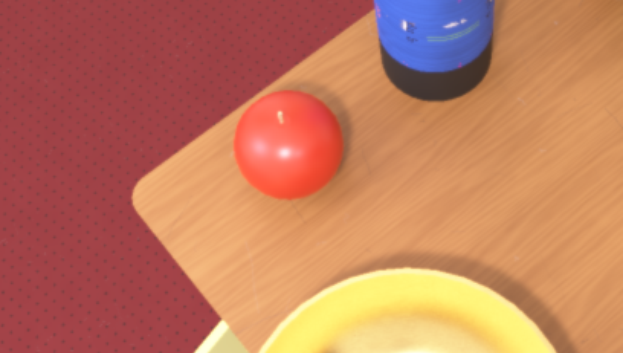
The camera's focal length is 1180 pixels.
Say the depth of pixel [151, 14].
1.82 m
Looking at this photo, what's the depth of pixel [472, 8]?
0.70 m
Please tell me the depth of pixel [324, 165] as seen from the camera.
0.73 m
Which object has the greater depth, pixel [451, 2] or pixel [90, 191]?
pixel [90, 191]
Is the gap between the camera and pixel [6, 171] smaller than 2.2 m? Reply YES or NO.
YES
